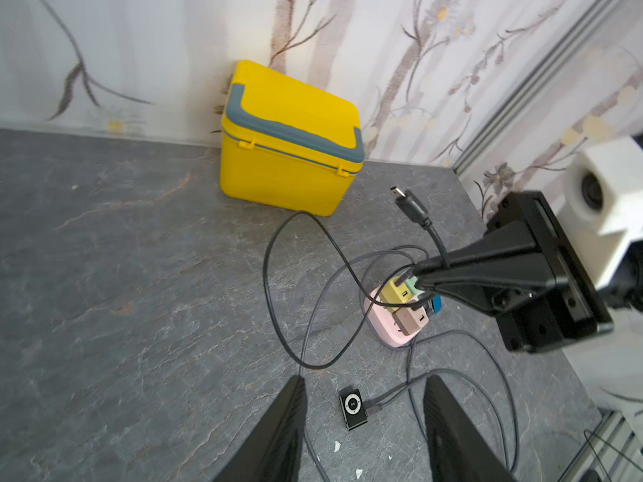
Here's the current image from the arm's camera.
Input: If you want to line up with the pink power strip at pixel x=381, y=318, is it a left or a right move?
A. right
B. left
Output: A
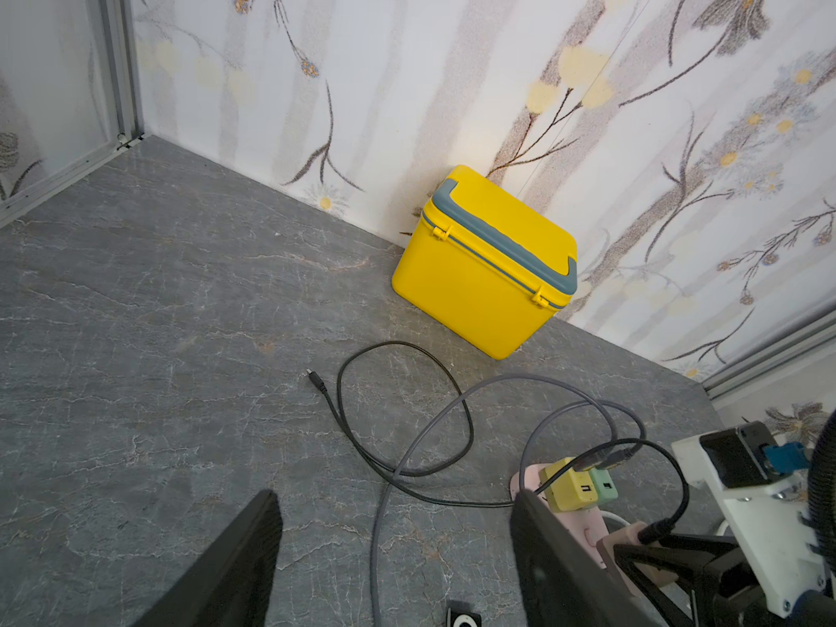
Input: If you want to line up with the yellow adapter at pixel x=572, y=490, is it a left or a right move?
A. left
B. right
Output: B
